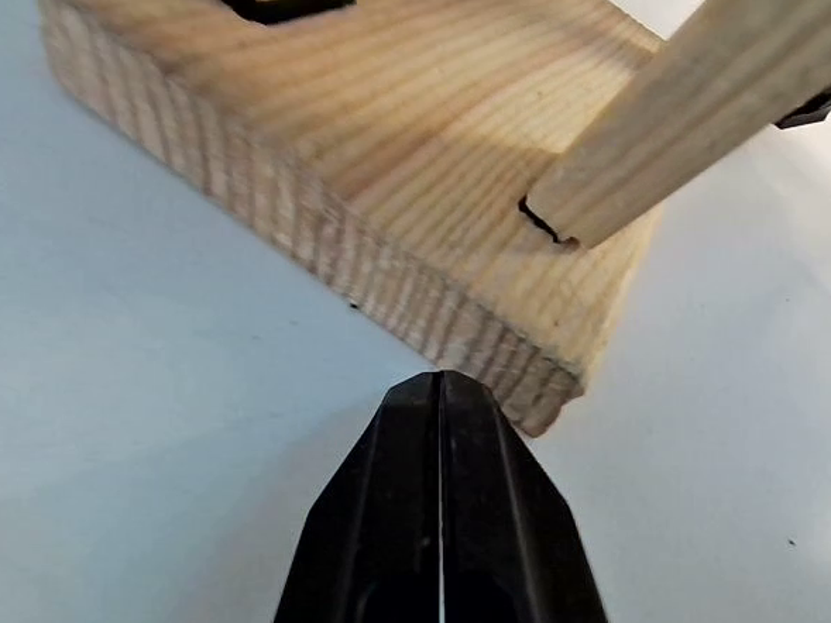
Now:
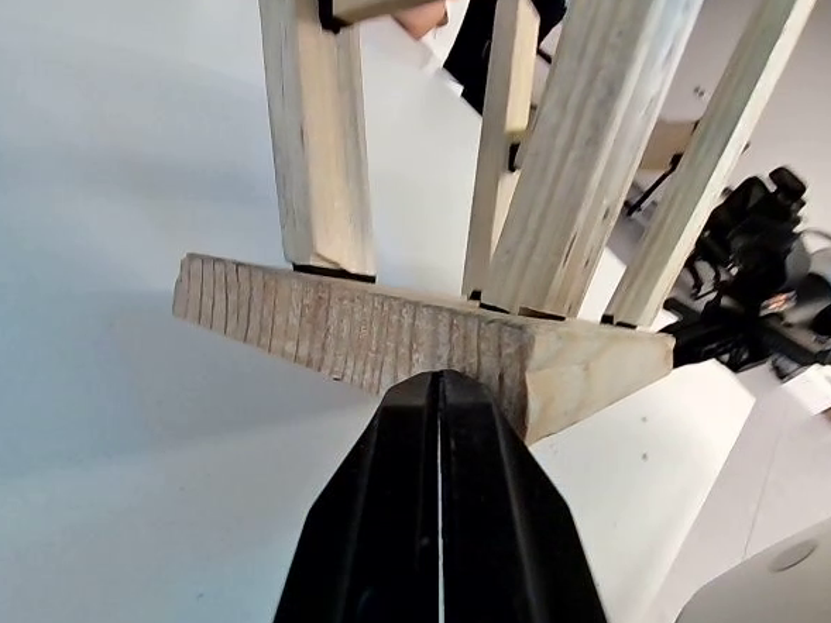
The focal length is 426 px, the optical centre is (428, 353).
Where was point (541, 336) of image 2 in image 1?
moved
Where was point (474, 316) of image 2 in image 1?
moved
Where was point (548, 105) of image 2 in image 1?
moved
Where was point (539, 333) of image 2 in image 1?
moved
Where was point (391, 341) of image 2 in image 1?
moved
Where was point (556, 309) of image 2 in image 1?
moved
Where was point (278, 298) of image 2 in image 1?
moved
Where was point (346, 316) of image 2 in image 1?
moved
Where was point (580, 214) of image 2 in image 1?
moved
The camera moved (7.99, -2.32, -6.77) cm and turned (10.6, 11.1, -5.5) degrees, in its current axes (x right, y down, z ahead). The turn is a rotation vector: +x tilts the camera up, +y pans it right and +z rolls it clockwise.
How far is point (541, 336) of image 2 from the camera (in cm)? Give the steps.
Match in image 1: it moved, so can't triangulate
Estimated depth ≈ 9.3 cm
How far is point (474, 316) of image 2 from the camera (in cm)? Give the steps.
Match in image 1: it moved, so can't triangulate
Estimated depth ≈ 9.8 cm
